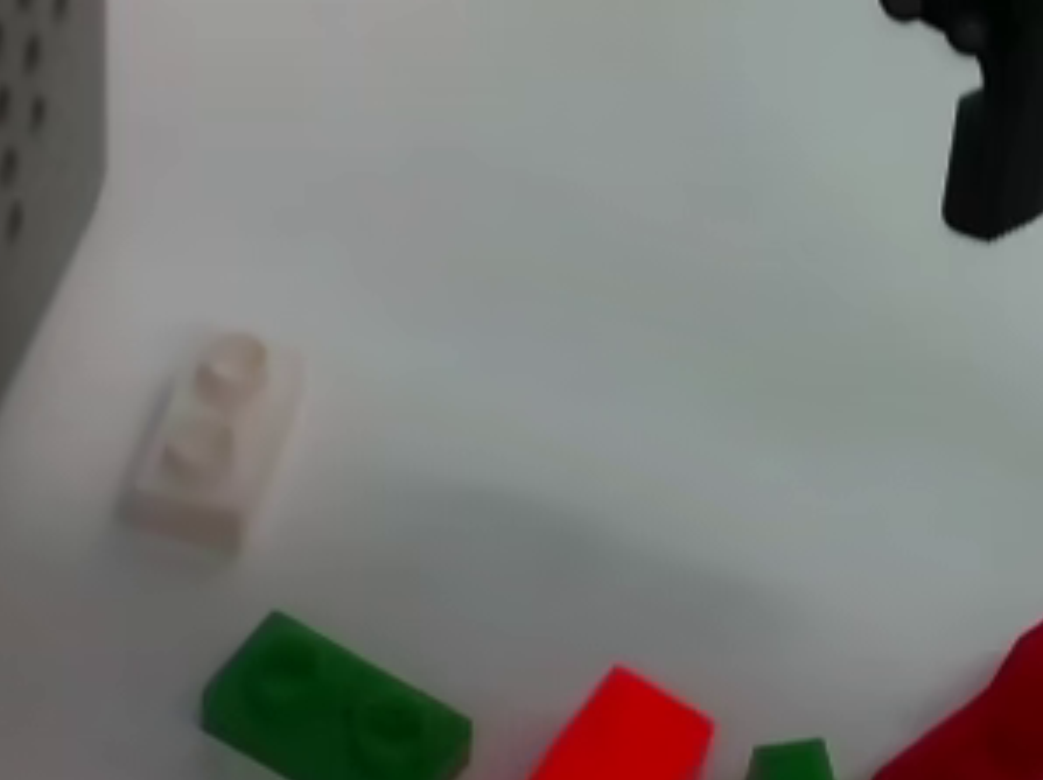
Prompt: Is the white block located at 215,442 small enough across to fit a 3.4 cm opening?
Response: Yes

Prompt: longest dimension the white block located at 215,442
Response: 3.1 cm

